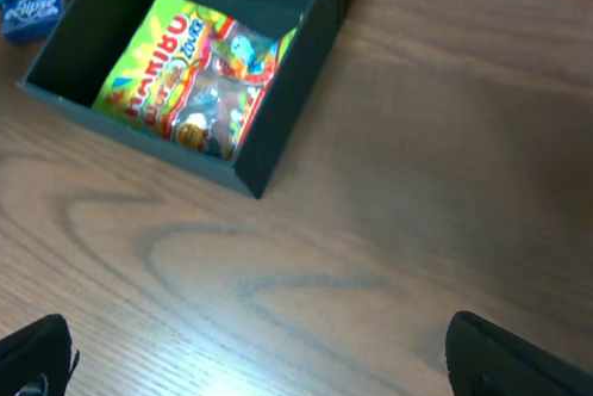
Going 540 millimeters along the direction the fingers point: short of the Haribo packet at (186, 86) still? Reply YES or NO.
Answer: NO.
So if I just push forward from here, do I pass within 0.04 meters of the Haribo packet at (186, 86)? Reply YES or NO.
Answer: NO.
